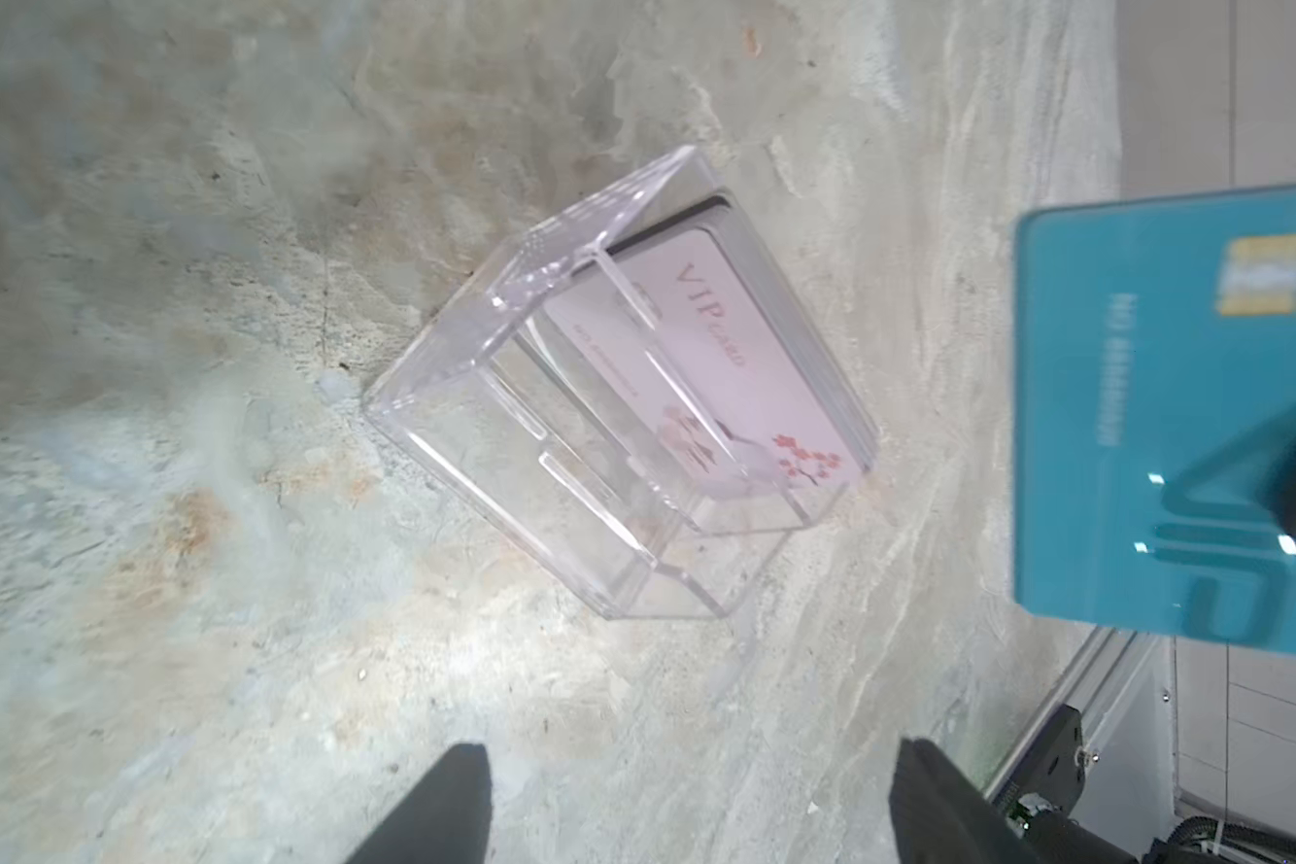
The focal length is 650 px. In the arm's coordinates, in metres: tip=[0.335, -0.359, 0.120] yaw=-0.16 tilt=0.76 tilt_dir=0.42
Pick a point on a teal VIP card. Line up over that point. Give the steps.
Teal VIP card: pixel (1233, 324)
Going straight down, the gripper lands at: (430, 569)
Offset right in the image ≈ 0.079 m
Offset up in the image ≈ 0.061 m
Image right, in the arm's axes = (cos(yaw), sin(yaw)) = (cos(-0.16), sin(-0.16)) = (0.987, -0.159)
Image up, in the arm's axes = (-sin(yaw), cos(yaw)) = (0.159, 0.987)
Move = offset right × image right + offset up × image up = 0.079 × (0.987, -0.159) + 0.061 × (0.159, 0.987) = (0.088, 0.048) m
Goal = tip + move = (0.335, -0.359) + (0.088, 0.048) = (0.423, -0.311) m
Distance to move = √(0.088² + 0.048²) = 0.100 m
Lined up already (within 0.02 m)? 0.100 ≥ 0.02, so no
